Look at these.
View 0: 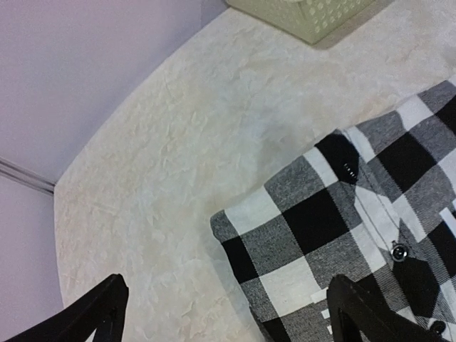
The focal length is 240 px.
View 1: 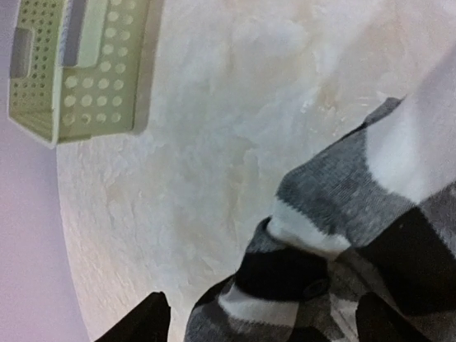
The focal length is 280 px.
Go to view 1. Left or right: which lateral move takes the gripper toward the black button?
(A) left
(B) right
B
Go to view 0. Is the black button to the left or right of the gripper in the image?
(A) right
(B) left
A
